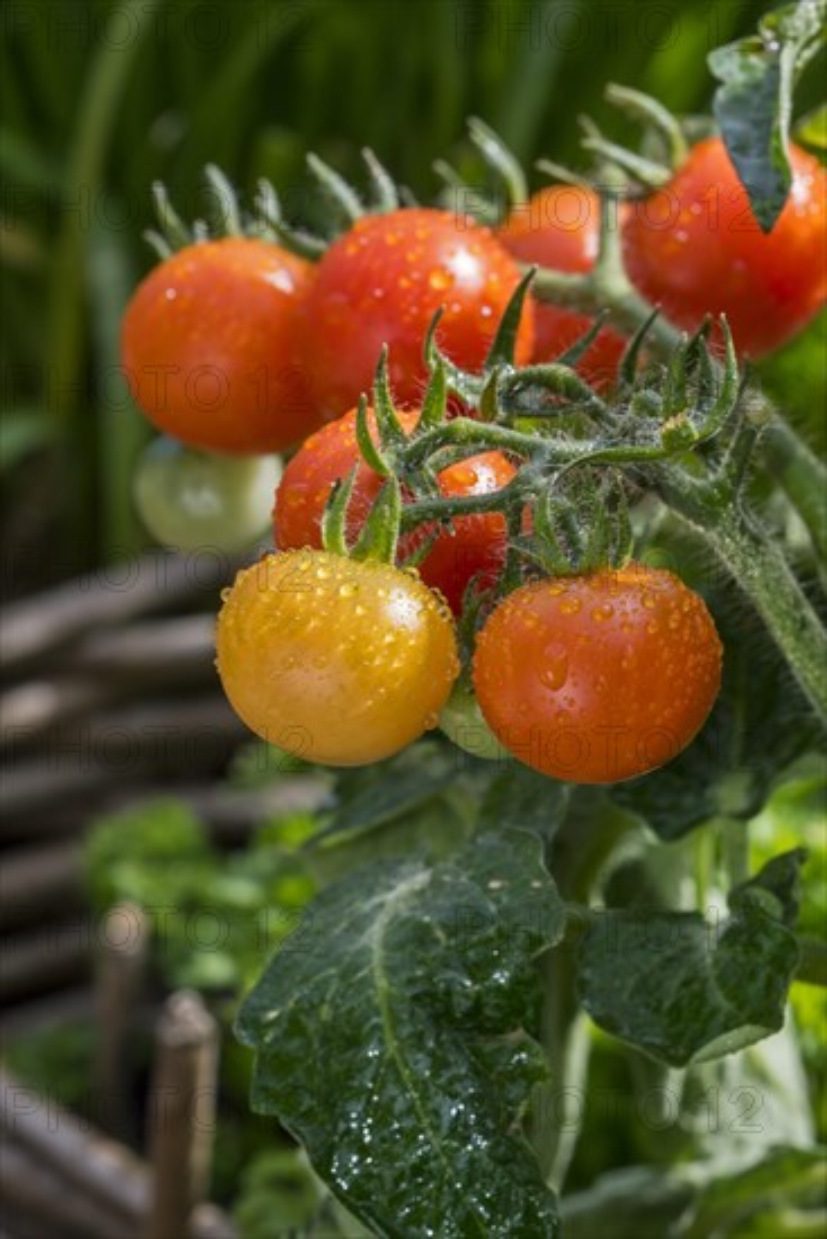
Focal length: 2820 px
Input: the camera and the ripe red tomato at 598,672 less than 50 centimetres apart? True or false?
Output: True.
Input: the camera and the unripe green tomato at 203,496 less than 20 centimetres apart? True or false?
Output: False.
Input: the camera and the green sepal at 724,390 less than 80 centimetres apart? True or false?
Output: True.
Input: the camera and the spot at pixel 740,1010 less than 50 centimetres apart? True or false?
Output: True.
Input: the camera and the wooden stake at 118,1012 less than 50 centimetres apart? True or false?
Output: False.
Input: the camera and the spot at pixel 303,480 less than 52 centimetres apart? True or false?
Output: True.
